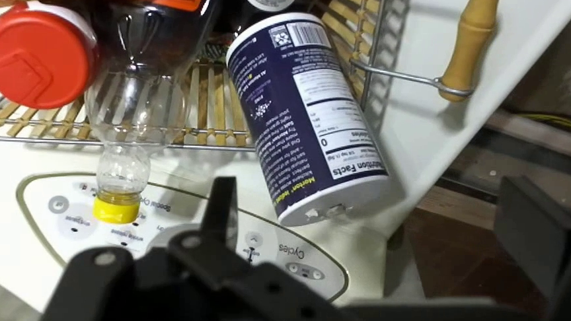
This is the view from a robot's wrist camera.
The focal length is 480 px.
<question>Taking depth into account, what's the distance between the spot at pixel [314, 29] and the basket seen at [215, 100] in meters? No need to be exact. Number only.</question>
<answer>0.12</answer>
<question>The basket seen at [215, 100] — depth in meters? No need to be exact. Number only.</question>
<answer>0.43</answer>
<question>Nearer to camera: the spot at pixel [532, 197], or the spot at pixel [314, 29]?</question>
<answer>spot at pixel [532, 197]</answer>
